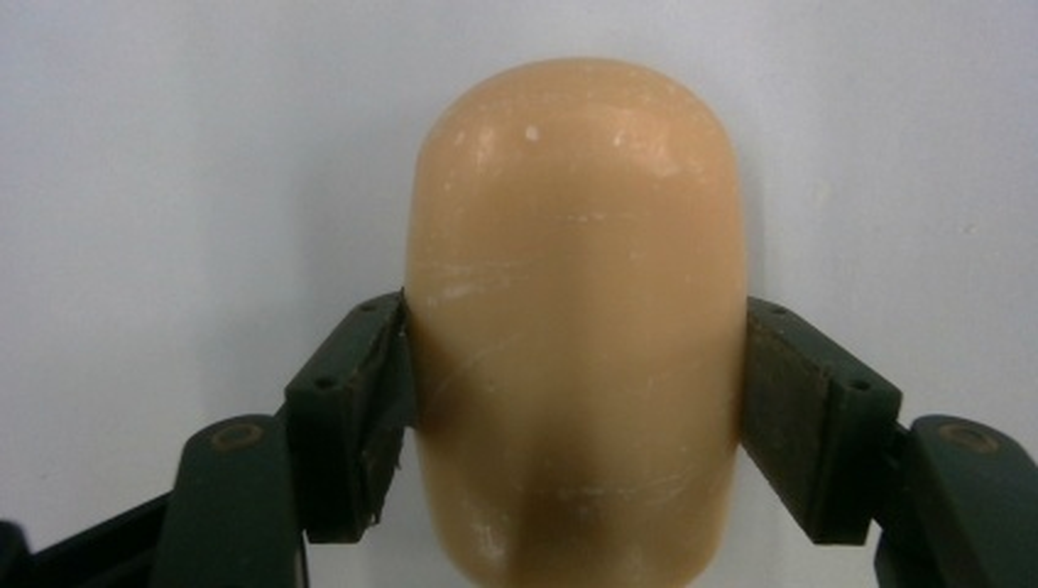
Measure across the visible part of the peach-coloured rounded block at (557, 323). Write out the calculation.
Physical span ≈ 5.1 cm
Opposite edges: (410, 323), (743, 323)
Apparent span = 743 - 410 = 333 px
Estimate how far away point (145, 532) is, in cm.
6.0
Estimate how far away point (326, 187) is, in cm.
10.8
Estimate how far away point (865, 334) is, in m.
0.11
